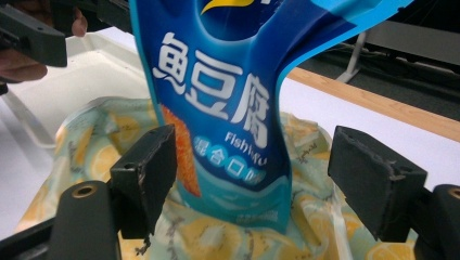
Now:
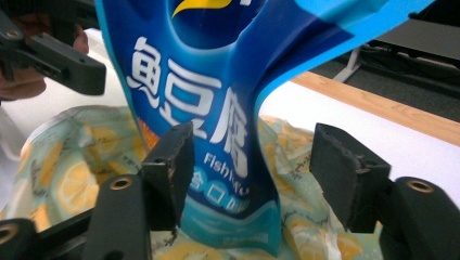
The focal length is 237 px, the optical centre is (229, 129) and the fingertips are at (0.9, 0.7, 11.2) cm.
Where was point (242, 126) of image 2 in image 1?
[264, 102]
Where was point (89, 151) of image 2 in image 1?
[112, 137]
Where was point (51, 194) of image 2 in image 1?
[85, 171]
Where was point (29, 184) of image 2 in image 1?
[68, 161]
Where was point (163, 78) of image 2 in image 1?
[190, 67]
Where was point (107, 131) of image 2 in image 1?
[130, 120]
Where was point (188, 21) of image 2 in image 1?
[215, 17]
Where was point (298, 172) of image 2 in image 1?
[304, 158]
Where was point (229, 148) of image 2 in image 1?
[249, 126]
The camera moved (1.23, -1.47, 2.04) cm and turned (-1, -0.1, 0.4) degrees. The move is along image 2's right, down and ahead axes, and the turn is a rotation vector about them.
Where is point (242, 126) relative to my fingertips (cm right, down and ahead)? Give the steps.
In image 1: (264, 102)
Lens distortion: small
With the camera's turn undone = (264, 102) rotated by (1, 0.1, -0.4) degrees = (264, 98)
Disparity in y = 98 − 126 = -28 px
Pixels from centre = 98 − 129 = -31 px
Depth = (focal length × move down − pixels from centre × move ahead) ÷ disparity = (237 × (-1.47) − (-31) × 2.04) ÷ (-28) = (-348.39 − (-63.24)) ÷ (-28) = -285.15 ÷ (-28) = 10.2 cm
Right of the camera = (x − centre x) × depth ÷ focal length = (242 − 229) × 10.2 ÷ 237 = 0.6 cm
Down from the camera = (y − centre y) × depth ÷ focal length = (126 − 129) × 10.2 ÷ 237 = -0.1 cm
From the fingertips = (right, down, depth) − fingertips = (0.6, -0.1, 10.2) − (0.9, 0.7, 11.2) = (-0.3, -0.8, -1.0) cm
Is that point where the fingertips would close? maybe
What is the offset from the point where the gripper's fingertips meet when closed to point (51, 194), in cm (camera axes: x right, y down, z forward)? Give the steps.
In image 1: (85, 171)
Lens distortion: small
With the camera's turn undone = (85, 171) rotated by (1, 0.1, -0.4) degrees = (86, 168)
Disparity in x = 86 − 51 = 35 px
Pixels from centre = 86 − 229 = -143 px
Depth = (focal length × move right − pixels from centre × move ahead) ÷ disparity = (237 × 1.23 − (-143) × 2.04) ÷ 35 = (291.51 − (-291.72)) ÷ 35 = 583.23 ÷ 35 = 16.7 cm
Right of the camera ≈ -12.7 cm
Down from the camera ≈ 4.6 cm
From the fingertips = (right, down, depth) − fingertips = (-12.7, 4.6, 16.7) − (0.9, 0.7, 11.2) = (-13.6, 3.9, 5.5) cm
Is that point where the fingertips would close? no
